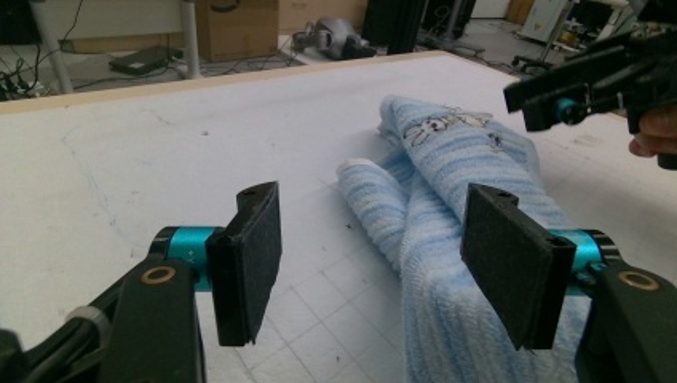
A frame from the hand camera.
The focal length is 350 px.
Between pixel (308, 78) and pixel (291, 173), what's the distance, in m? 0.212 m
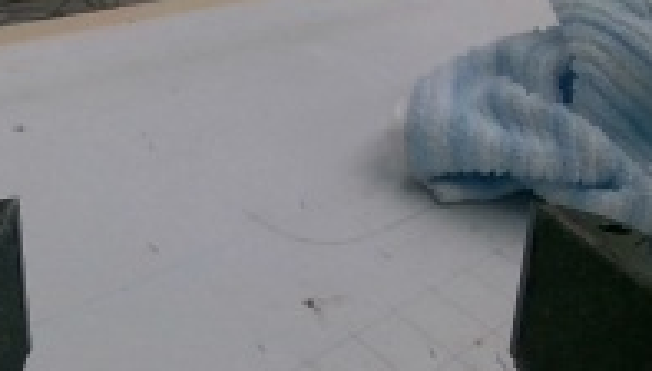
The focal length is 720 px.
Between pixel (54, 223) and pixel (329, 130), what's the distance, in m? 0.143 m
